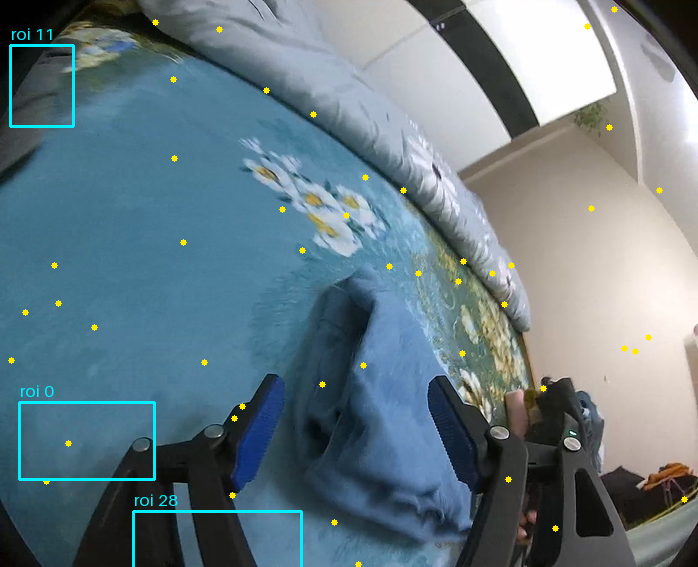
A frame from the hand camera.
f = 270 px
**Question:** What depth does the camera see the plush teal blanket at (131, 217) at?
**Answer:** Approximately 5.0 inches

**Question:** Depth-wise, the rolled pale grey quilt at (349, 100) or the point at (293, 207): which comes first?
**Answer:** The point at (293, 207)

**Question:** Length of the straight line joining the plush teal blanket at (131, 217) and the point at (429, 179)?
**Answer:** Approximately 20.9 inches

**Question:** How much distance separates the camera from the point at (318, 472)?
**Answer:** Approximately 5.2 inches

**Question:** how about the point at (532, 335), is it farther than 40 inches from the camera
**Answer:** Yes

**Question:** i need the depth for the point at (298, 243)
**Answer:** Approximately 9.7 inches

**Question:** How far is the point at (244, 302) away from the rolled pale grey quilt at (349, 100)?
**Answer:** Approximately 17.3 inches

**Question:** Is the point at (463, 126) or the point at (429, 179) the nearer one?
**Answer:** The point at (429, 179)

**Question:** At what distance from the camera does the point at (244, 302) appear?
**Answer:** Approximately 7.1 inches

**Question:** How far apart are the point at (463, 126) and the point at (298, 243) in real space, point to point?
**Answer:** Approximately 71.1 inches

